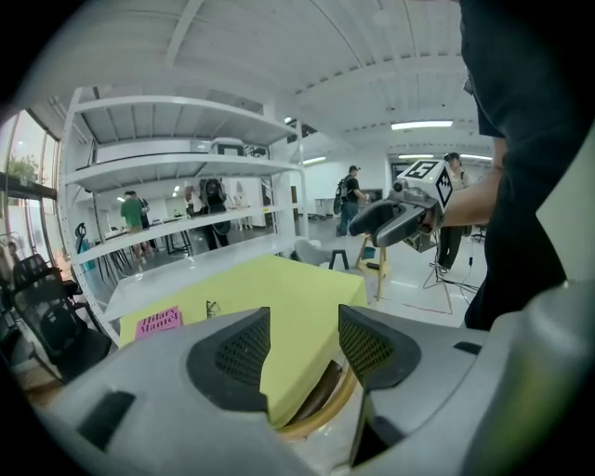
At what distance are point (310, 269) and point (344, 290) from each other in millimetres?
205

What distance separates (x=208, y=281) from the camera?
0.57 metres

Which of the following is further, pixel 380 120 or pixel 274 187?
pixel 380 120

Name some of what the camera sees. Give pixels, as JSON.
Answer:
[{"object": "rail", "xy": [322, 409]}]

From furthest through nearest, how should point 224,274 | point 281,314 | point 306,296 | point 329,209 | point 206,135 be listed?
point 329,209 → point 206,135 → point 224,274 → point 306,296 → point 281,314

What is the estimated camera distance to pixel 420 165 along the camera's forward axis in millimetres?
207

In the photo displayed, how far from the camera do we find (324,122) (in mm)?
2558

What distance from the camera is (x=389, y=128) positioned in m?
2.52

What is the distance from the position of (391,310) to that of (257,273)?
1.33m

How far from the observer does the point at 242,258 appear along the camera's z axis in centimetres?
119.2

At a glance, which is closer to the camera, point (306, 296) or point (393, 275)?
point (306, 296)

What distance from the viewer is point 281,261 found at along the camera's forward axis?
73.9 cm

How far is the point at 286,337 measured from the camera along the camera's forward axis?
30.9 centimetres

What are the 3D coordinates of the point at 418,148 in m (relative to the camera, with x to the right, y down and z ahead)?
(4.001, -3.078, 3.499)

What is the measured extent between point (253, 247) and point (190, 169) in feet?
3.15

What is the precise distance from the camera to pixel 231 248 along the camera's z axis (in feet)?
4.76

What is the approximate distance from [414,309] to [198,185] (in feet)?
9.71

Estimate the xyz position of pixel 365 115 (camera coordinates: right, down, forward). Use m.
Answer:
(1.373, -2.634, 2.307)
